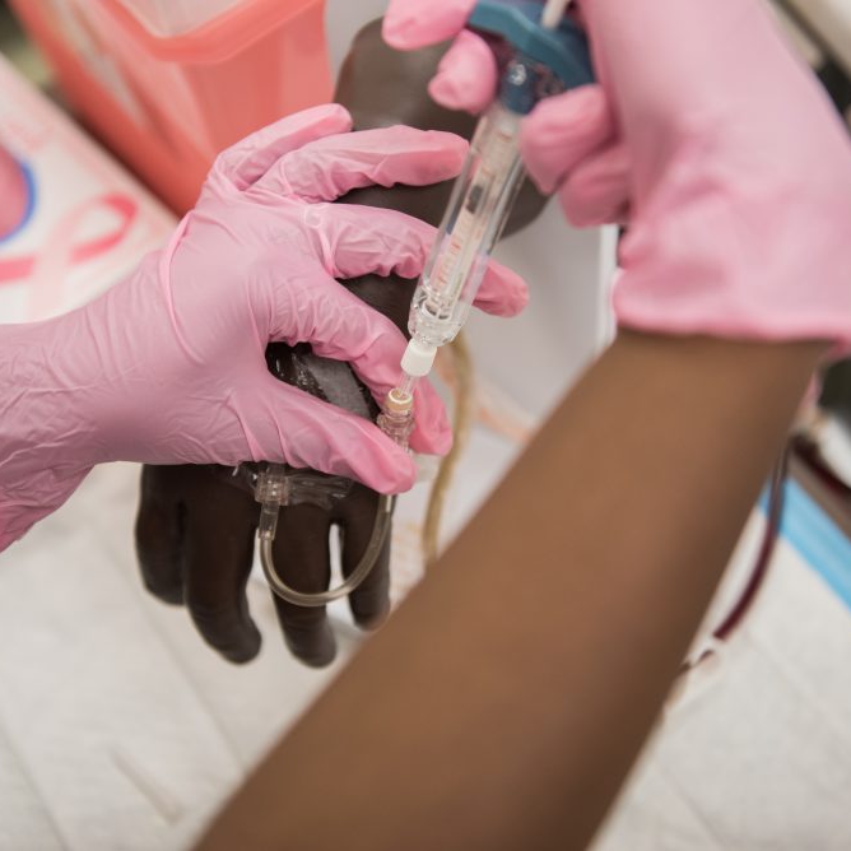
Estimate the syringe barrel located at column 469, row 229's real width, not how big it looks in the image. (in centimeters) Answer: Probably around 1.9 cm.
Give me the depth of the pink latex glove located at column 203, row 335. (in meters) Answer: Looks like 0.370 m.
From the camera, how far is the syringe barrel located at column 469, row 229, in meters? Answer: Roughly 0.356 m from the viewpoint.
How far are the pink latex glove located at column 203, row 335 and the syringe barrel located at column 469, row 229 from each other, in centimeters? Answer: roughly 9.8 cm
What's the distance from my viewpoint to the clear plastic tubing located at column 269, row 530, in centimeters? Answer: Somewhere near 40.2 cm.
